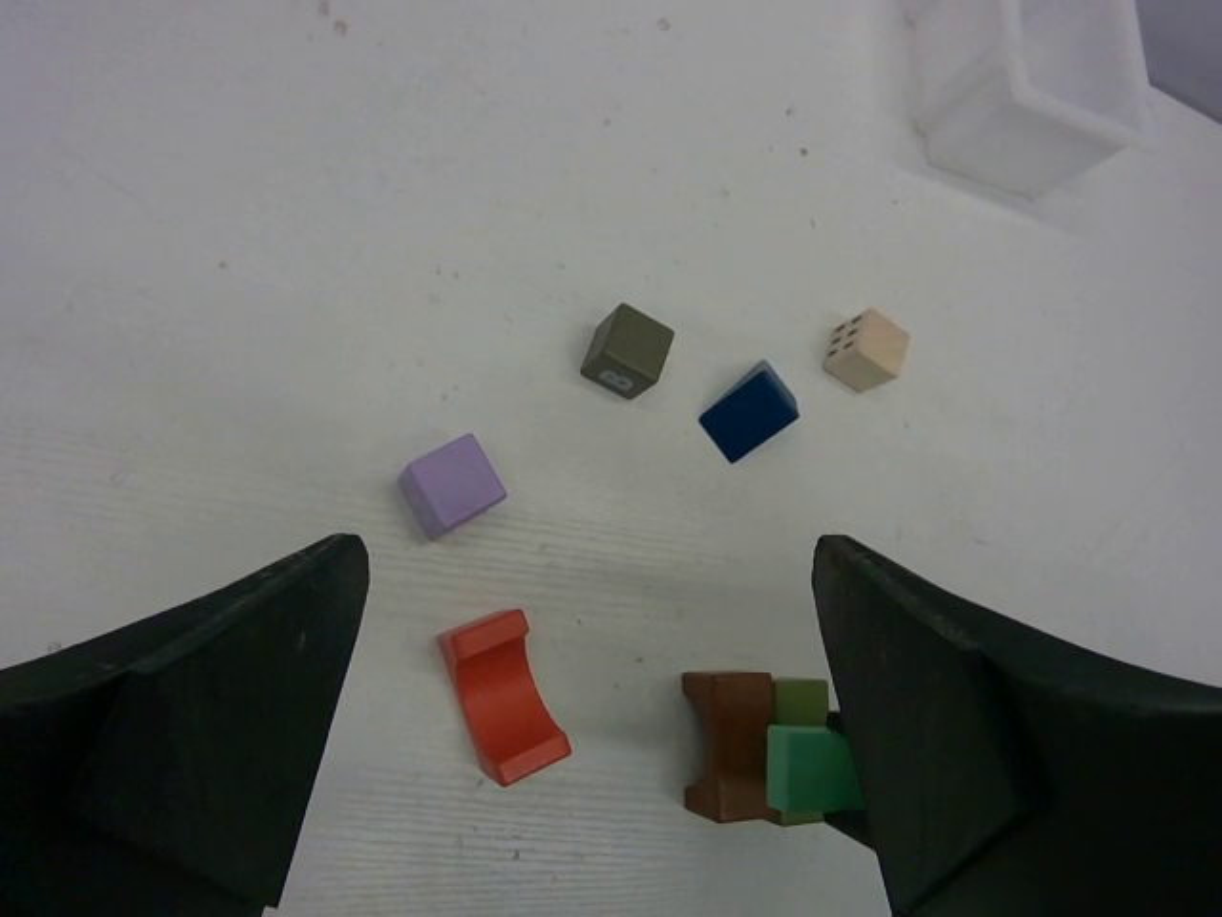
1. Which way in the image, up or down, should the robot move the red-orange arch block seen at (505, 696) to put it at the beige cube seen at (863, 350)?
up
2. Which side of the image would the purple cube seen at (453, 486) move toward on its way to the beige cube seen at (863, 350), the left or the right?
right
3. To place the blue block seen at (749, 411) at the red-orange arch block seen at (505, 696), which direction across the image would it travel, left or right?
left
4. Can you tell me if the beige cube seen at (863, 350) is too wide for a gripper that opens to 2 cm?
yes
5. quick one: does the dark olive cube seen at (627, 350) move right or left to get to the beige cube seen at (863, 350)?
right
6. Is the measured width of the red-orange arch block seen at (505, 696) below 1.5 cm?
no
